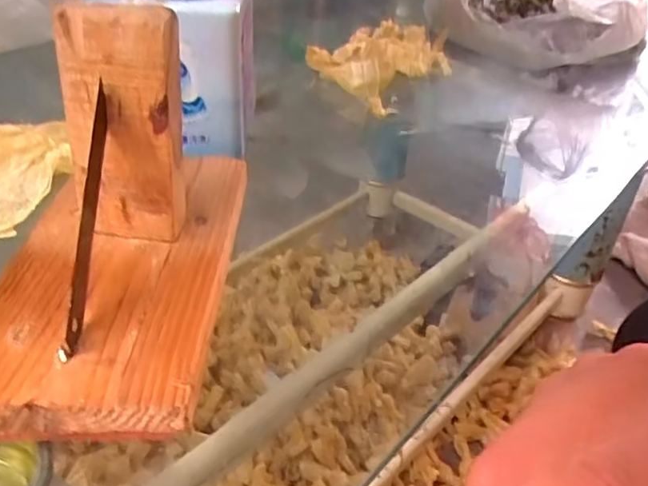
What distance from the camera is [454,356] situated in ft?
2.66

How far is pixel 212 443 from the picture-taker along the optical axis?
0.34m

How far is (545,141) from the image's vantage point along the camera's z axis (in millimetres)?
630

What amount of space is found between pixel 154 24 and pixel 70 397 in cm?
13.4

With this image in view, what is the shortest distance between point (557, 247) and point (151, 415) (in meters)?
0.82

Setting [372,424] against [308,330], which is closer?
[372,424]

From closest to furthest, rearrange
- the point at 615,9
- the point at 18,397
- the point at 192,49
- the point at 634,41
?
the point at 18,397 → the point at 192,49 → the point at 615,9 → the point at 634,41

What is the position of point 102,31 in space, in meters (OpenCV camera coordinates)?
(-0.081, -0.078, 0.223)

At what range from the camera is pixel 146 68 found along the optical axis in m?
0.23

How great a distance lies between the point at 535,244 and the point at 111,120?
2.511 feet

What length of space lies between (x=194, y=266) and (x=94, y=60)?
0.299ft

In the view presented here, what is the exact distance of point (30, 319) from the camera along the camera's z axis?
23.0 centimetres

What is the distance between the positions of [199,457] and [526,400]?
60.7cm

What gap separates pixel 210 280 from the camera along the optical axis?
260mm

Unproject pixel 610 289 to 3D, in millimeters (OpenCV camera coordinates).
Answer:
(485, 79, 1060)

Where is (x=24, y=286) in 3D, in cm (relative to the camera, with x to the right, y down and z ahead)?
(-12.1, 1.8, 24.5)

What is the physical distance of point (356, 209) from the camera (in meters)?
1.05

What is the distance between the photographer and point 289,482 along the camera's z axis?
0.65 metres

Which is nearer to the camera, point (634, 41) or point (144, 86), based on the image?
point (144, 86)

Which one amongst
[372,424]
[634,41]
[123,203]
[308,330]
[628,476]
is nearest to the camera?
[628,476]

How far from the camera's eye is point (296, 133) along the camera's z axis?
913 millimetres
